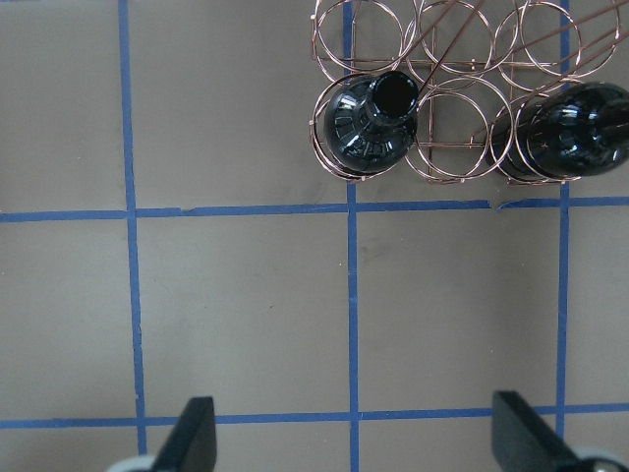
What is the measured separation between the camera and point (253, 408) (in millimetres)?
521

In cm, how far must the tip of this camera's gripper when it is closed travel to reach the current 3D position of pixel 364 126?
20.6

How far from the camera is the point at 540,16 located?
1.615 feet

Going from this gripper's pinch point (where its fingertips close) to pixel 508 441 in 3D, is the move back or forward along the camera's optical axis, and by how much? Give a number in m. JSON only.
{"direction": "back", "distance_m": 0.027}

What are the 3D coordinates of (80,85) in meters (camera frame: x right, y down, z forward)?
(-0.262, -0.161, 0.492)

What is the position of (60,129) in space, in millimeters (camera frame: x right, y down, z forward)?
(-285, -114, 496)

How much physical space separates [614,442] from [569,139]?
0.40 m

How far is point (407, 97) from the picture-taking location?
0.26m

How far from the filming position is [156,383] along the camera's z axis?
0.52 metres

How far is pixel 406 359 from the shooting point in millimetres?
517

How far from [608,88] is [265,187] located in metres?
0.33

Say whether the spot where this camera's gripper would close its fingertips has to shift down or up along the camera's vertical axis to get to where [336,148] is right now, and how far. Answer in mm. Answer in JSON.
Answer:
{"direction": "up", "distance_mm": 125}

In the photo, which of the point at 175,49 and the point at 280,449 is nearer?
the point at 175,49

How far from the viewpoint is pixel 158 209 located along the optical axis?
1.651ft

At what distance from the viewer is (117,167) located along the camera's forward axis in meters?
0.50

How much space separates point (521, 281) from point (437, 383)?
150 mm

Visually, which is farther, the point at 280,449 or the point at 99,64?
the point at 280,449

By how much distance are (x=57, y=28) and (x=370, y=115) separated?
1.337ft

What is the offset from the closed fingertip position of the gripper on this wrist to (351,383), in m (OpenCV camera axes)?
(0.024, 0.113, 0.360)

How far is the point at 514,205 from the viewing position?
505 millimetres

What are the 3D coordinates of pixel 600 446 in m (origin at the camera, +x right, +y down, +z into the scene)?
(0.327, 0.250, 0.525)

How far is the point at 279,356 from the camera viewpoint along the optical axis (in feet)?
1.69

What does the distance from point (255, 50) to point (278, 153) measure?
0.11 metres

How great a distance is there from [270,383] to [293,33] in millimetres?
390
